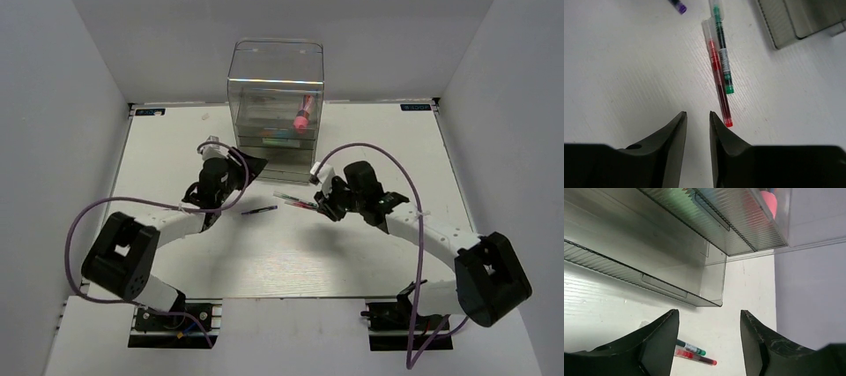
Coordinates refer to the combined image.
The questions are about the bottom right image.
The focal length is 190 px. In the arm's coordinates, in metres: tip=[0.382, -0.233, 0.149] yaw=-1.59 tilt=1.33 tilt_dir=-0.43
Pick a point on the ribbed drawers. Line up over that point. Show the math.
Ribbed drawers: at (676, 270)
Spot straight below the gripper: (612, 319)
Gap right in the image ≈ 0.092 m
Gap up in the image ≈ 0.084 m
Image right, in the arm's axes = (cos(yaw), sin(yaw)) = (cos(-1.59), sin(-1.59)) = (-0.019, -1.000)
Image up, in the arm's axes = (-sin(yaw), cos(yaw)) = (1.000, -0.019)
Move = gap right * image right + gap up * image up = 0.092 * (-0.019, -1.000) + 0.084 * (1.000, -0.019) = (0.082, -0.094) m
Target = tip + move = (0.382, -0.233) + (0.082, -0.094) = (0.464, -0.327) m
Distance to move = sqrt(0.082^2 + (-0.094)^2) = 0.125 m
Lined up to begin with (within 0.02 m)? 0.125 >= 0.02, so no
